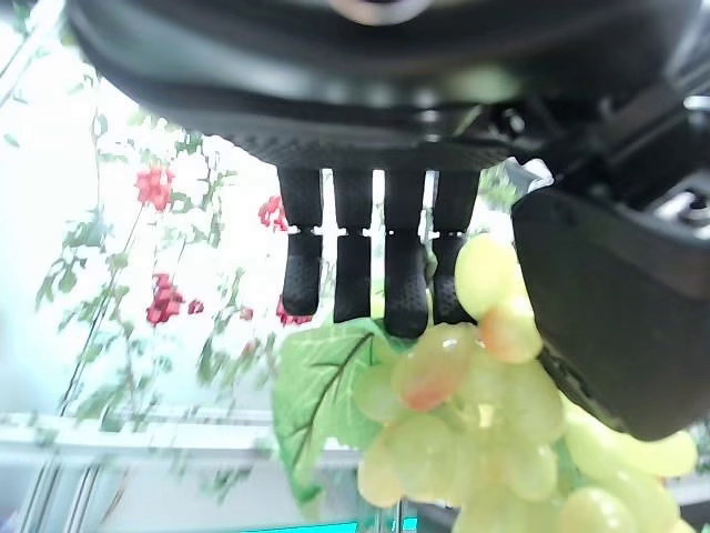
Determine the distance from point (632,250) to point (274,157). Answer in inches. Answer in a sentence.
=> distance from point (632,250) to point (274,157) is roughly 3.0 in
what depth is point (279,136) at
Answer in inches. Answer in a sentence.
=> In camera coordinates, point (279,136) has a depth of 2.5 in.
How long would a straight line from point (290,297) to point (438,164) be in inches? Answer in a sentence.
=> A straight line from point (290,297) to point (438,164) would be 3.1 in long.
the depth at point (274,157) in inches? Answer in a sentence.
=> The distance between the lens and point (274,157) is 3.1 in.
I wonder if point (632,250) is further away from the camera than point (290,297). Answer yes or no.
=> no
